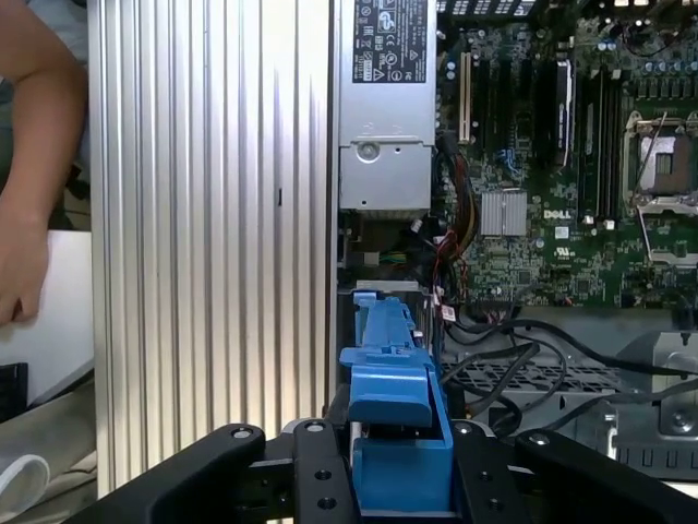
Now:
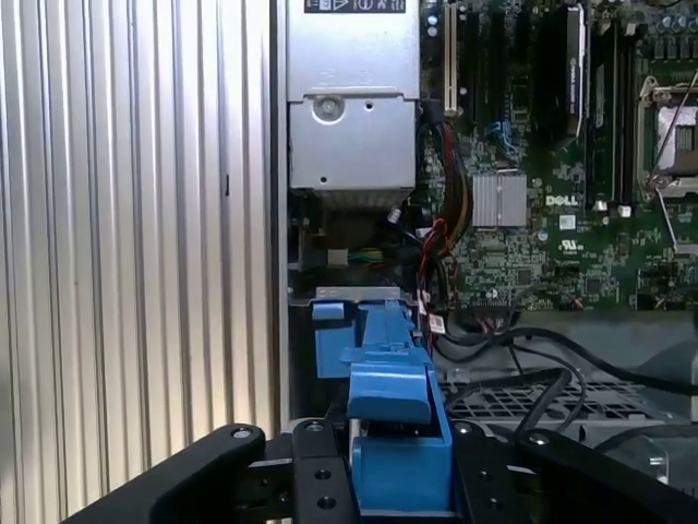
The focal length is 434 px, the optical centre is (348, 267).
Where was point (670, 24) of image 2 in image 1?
[652, 69]
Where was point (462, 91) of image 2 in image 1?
[475, 124]
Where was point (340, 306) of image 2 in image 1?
[374, 294]
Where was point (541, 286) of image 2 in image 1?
[538, 285]
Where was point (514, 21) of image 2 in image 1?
[519, 65]
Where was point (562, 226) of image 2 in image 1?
[557, 236]
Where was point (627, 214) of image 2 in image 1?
[611, 227]
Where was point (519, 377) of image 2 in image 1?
[518, 361]
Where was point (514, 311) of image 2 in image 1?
[514, 306]
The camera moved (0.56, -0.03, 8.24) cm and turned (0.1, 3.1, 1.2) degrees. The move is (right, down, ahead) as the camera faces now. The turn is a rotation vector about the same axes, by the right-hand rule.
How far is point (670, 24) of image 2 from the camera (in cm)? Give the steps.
In image 1: (652, 69)
Lens distortion: small
Corrected for the turn = (652, 69) rotated by (-0.1, -3.1, -1.2) degrees = (614, 71)
Shift in x = 614 - 670 = -56 px
Pixels from centre = 614 - 348 = 266 px
Depth = (focal length * move right - pixels from centre * move ahead) / shift = (434 * 0.56 - 266 * 8.24) / (-56) = (243.04 - 2191.84) / (-56) = -1948.8 / (-56) = 34.8 cm
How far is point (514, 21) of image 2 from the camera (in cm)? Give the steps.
In image 1: (519, 65)
Lens distortion: small
Corrected for the turn = (519, 65) rotated by (-0.1, -3.1, -1.2) degrees = (488, 67)
Shift in y = 67 - 21 = 46 px
Pixels from centre = 67 - 267 = -200 px
Depth = (focal length * move down - pixels from centre * move ahead) / shift = (434 * (-0.03) - (-200) * 8.24) / 46 = (-13.02 - (-1648)) / 46 = 1634.98 / 46 = 35.5 cm
